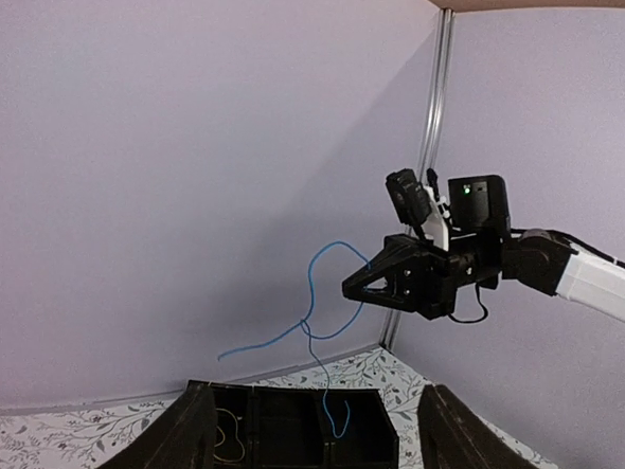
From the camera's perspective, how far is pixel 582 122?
55.3 centimetres

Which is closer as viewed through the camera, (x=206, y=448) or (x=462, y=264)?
(x=206, y=448)

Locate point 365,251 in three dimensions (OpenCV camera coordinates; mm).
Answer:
(130, 41, 873)

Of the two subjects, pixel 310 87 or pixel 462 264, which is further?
pixel 310 87

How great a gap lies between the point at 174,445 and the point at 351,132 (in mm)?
728

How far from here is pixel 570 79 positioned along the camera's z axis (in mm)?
559

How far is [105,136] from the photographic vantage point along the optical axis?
483 millimetres

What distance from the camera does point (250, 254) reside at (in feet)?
2.278

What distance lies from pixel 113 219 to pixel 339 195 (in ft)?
1.498

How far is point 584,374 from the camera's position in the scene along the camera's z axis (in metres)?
0.553

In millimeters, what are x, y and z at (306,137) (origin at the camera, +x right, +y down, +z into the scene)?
(-12, -189, 684)

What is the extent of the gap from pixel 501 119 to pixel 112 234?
81.8cm

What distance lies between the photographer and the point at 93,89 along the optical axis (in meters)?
0.449

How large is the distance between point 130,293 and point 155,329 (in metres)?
0.090

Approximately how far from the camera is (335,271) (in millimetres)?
835

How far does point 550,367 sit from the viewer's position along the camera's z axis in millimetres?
620

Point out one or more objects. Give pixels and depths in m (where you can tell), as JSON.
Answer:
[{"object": "yellow cable", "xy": [237, 439]}, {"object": "black tray", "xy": [298, 468], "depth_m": 0.489}]

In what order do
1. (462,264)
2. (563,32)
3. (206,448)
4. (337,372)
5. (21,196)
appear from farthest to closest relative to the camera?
(337,372)
(563,32)
(21,196)
(462,264)
(206,448)
